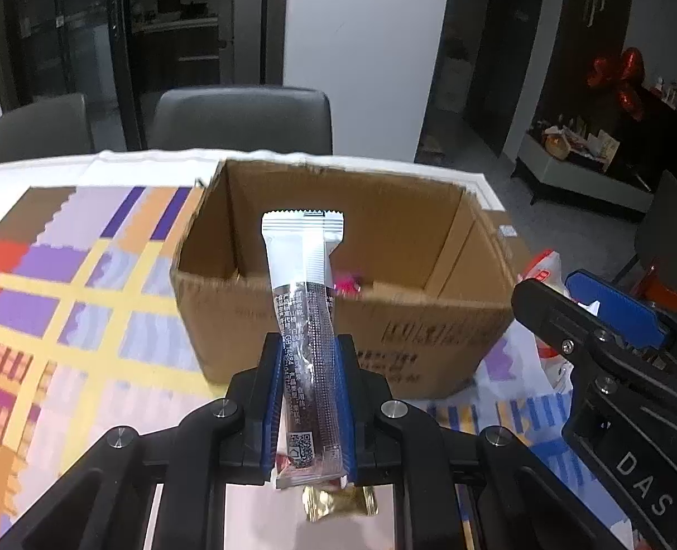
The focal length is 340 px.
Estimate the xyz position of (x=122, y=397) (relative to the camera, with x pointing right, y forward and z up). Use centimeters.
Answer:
(-20.2, 26.5, -12.1)

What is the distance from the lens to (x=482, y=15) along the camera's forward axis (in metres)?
2.446

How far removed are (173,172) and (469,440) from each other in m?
0.608

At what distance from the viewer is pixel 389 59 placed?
1120 millimetres

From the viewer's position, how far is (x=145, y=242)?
0.410 metres

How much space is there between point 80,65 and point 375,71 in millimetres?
1379

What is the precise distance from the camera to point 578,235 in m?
1.919

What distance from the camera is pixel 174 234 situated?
429 mm

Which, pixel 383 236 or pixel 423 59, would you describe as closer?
pixel 383 236

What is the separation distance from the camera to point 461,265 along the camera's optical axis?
0.312m

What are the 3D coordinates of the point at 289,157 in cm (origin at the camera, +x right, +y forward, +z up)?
(-8.8, 60.3, 21.7)

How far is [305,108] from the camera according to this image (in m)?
0.608

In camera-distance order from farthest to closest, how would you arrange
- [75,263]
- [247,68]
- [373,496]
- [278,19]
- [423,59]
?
1. [247,68]
2. [423,59]
3. [278,19]
4. [75,263]
5. [373,496]

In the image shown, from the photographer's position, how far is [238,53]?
122.4 cm

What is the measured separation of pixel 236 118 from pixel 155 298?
16.60 inches

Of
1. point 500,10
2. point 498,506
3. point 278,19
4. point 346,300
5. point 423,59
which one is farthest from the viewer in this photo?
point 500,10

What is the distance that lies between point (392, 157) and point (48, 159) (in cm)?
129.8

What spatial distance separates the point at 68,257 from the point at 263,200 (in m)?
0.313

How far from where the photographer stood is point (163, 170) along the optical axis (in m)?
0.541

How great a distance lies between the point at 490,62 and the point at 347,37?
2329mm

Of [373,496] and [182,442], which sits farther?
[373,496]

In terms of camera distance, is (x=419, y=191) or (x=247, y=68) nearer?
(x=419, y=191)

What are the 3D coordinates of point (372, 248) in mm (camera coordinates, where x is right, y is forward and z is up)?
(35, 355, 27)
